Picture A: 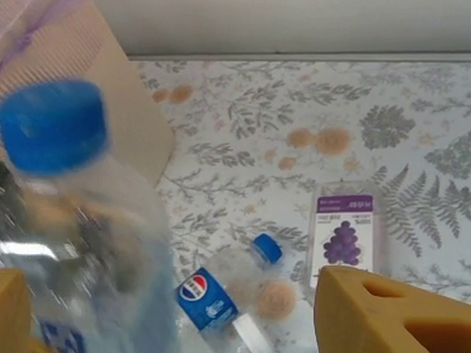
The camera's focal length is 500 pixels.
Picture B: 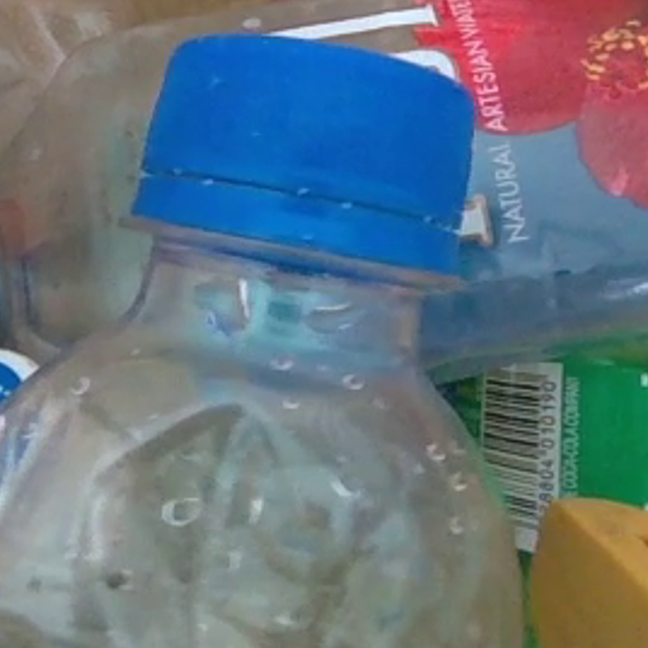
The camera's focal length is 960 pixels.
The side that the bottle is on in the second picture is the left.
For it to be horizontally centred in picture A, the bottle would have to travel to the right.
